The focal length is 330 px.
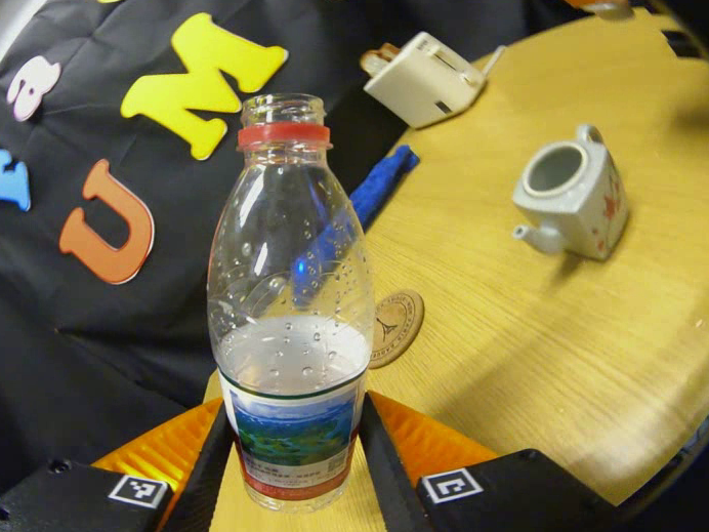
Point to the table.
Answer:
[619, 370]

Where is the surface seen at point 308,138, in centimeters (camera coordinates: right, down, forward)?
(-1.3, -4.6, 9.6)

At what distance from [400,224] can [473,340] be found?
0.277 meters

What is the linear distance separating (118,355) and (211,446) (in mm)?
858

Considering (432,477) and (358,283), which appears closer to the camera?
(432,477)

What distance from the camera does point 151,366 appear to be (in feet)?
2.385

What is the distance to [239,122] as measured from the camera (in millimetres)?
609

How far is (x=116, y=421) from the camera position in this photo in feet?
1.855

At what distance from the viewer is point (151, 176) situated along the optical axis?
0.610 meters

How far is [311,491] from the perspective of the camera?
11.4cm

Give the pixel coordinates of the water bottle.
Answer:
(290, 318)

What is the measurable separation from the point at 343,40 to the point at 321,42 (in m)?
0.052

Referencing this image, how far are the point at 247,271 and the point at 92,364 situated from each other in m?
0.904

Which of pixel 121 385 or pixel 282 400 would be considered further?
pixel 121 385

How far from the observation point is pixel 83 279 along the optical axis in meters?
0.629

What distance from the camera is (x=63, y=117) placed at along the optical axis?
50.5 centimetres

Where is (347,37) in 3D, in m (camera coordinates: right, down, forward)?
(0.014, -0.575, 0.565)

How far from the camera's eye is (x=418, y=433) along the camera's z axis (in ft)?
0.353

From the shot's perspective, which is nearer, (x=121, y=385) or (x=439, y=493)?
(x=439, y=493)
